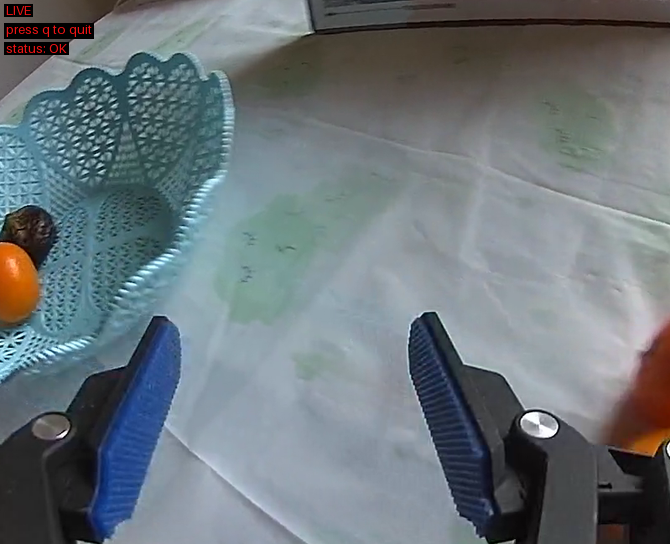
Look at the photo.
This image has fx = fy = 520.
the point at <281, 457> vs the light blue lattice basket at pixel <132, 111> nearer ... point at <281, 457>
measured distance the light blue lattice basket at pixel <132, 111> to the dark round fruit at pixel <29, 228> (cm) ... 9.5
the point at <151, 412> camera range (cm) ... 9.6
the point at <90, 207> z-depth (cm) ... 28.1
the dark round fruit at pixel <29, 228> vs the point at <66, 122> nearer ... dark round fruit at pixel <29, 228>
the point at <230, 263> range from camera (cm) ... 23.4
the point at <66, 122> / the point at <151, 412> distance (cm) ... 26.6
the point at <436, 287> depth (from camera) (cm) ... 20.2
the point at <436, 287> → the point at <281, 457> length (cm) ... 8.8
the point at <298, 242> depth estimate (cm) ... 23.3
